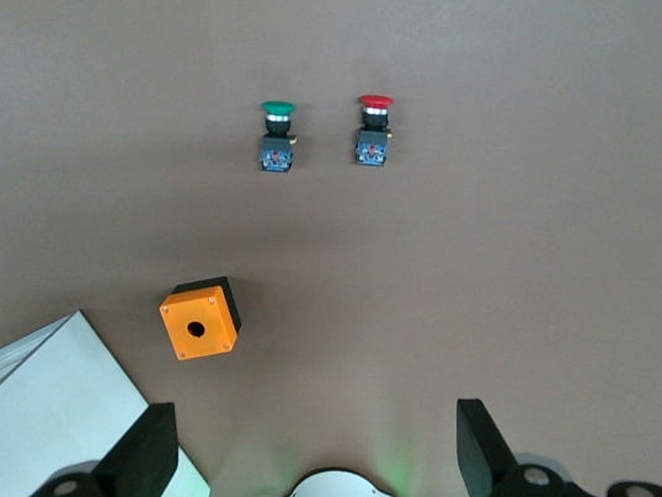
### How far off is the spot at (148, 74) from whoever took this picture? Report lengths in cm. Roughly is fine.
roughly 55cm

### Need depth of the spot at (112, 354) from the camera. Report lengths in cm. Roughly is fine.
roughly 68cm

### how far away is the spot at (46, 442) from the camera in this shot
Report lengths in cm. Roughly is fine.
roughly 52cm

### Which is nearer to the camera, would you say: the spot at (399, 97) or the spot at (537, 417)?
the spot at (399, 97)

### How far off is the spot at (148, 74) from the spot at (46, 442)? Report lengths in cm. Roughly is fine.
roughly 42cm

